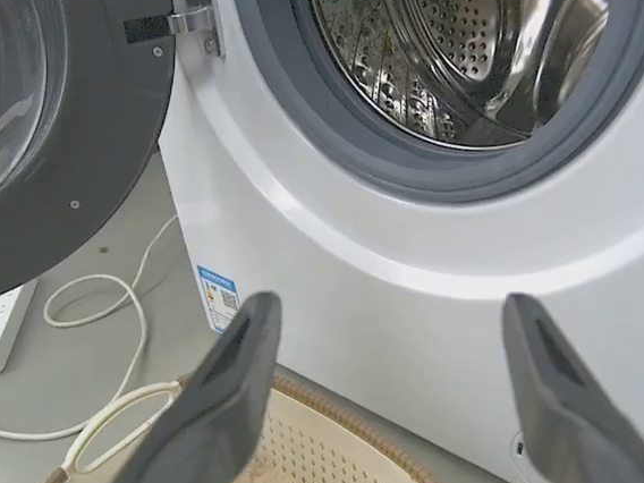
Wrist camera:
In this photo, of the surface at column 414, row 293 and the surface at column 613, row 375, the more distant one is the surface at column 414, row 293.
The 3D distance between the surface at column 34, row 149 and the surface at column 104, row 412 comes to 224 millimeters.
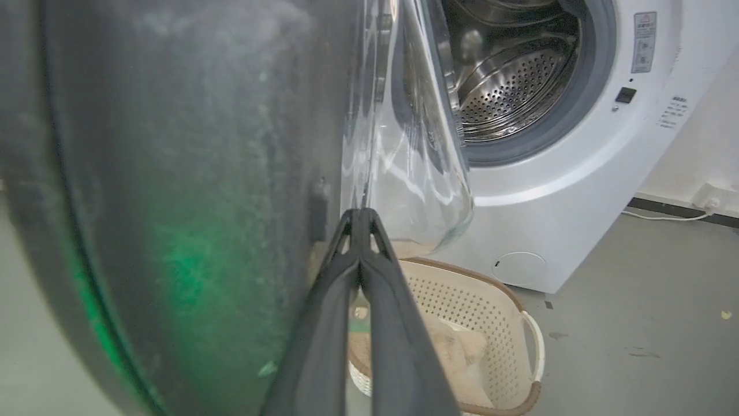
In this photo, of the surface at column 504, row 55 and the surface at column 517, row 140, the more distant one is the surface at column 504, row 55.
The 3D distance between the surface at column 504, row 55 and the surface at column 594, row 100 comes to 377 millimeters.
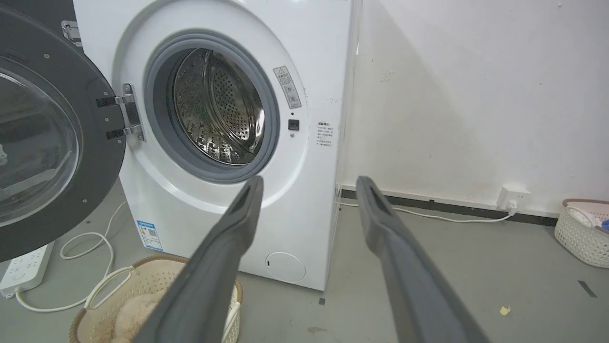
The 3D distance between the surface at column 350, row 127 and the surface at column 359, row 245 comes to 467 millimeters.
